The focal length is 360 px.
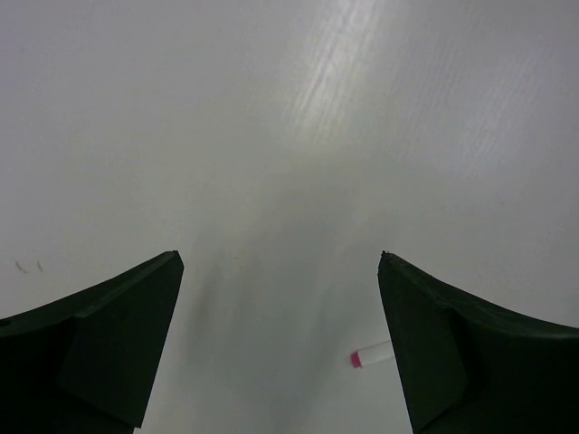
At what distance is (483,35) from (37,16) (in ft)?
1.03

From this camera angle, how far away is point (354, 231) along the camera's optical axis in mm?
267

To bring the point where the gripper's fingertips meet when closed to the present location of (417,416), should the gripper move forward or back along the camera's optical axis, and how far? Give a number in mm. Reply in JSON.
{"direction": "back", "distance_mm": 44}

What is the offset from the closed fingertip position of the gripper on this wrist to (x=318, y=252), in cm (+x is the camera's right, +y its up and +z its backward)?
(2.7, -0.8, -12.2)

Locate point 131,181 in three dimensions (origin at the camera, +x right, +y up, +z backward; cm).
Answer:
(-12.3, 2.8, -26.9)

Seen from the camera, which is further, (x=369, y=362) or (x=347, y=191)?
(x=369, y=362)

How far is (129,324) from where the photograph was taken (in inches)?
4.12

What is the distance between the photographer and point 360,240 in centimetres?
26.8

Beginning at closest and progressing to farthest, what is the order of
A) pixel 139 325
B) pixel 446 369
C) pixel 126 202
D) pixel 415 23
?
pixel 446 369 → pixel 139 325 → pixel 415 23 → pixel 126 202

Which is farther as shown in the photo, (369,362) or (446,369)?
(369,362)

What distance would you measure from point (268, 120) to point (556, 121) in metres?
0.20

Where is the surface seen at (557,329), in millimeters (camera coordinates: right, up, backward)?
(55, -23, -73)

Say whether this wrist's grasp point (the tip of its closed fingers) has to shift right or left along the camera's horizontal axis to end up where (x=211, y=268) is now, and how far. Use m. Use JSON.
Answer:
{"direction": "left", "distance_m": 0.057}

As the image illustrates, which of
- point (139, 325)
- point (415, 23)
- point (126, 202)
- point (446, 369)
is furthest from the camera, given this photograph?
point (126, 202)

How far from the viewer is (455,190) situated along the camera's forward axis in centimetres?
25.8

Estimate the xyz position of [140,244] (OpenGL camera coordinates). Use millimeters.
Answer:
(-120, -21, -277)

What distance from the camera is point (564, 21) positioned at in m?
0.24

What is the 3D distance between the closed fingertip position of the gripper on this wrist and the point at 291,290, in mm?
134

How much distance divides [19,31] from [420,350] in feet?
1.08

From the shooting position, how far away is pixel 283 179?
263 mm

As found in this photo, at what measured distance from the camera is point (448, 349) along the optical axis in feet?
0.28

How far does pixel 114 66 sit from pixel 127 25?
3.0cm

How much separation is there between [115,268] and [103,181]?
0.230 feet

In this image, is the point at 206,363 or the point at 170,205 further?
the point at 206,363

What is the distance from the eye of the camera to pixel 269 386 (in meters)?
0.29

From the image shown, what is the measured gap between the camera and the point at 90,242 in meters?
0.28

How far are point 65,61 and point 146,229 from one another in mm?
136
